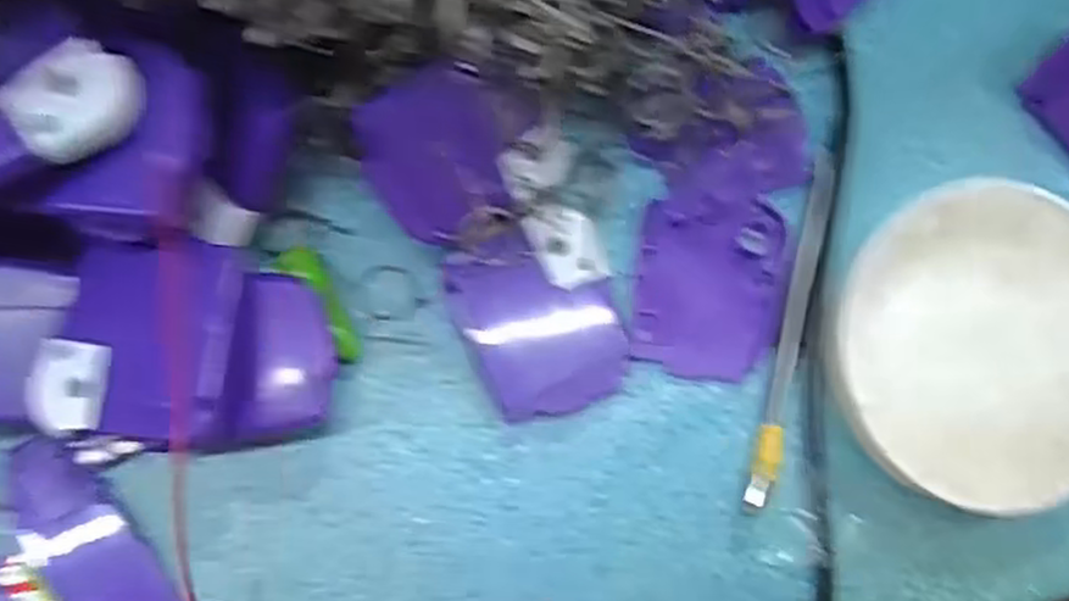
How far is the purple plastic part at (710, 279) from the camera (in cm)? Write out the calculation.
Edge pixels: (705, 197), (705, 382)
Real size ≈ 6.3 cm
Size in the image = 382 - 197 = 185 px
Focal length ≈ 900 px
Distance from the camera = focal length * real size / size in the image = 900 * 6.3 / 185 = 30.6 cm
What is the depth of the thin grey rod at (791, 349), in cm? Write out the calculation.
Edge pixels: (826, 150), (756, 512)
Real size ≈ 12.4 cm
Size in the image = sqrt((826 - 756)^2 + (512 - 150)^2) = 369 px
Distance from the camera = focal length * real size / size in the image = 900 * 12.4 / 369 = 30.2 cm
